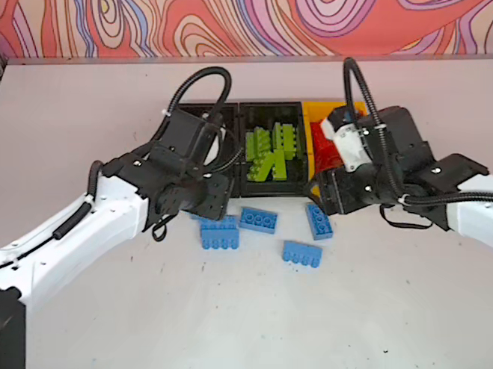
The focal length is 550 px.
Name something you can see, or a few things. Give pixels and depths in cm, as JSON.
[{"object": "blue lego brick diagonal", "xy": [296, 251], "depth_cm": 92.0}]
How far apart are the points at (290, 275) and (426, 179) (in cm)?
37.8
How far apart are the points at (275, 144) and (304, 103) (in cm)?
9.8
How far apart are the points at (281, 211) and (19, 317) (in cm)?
62.2
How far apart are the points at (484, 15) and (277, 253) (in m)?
0.712
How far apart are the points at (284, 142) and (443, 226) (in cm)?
46.4
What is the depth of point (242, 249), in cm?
94.2
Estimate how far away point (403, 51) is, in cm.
128.5
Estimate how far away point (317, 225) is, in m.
0.958
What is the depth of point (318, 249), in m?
0.934
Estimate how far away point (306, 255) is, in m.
0.912
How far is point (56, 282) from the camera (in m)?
0.500
